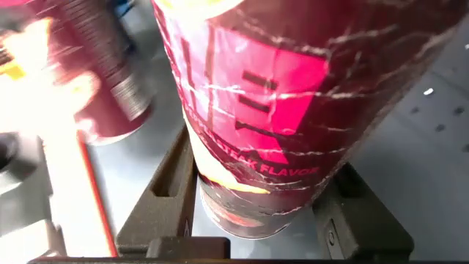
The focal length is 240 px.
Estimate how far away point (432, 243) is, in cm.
18.8
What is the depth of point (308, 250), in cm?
19.5
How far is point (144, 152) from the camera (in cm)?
25.1
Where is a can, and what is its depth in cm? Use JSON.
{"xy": [108, 101], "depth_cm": 16.9}
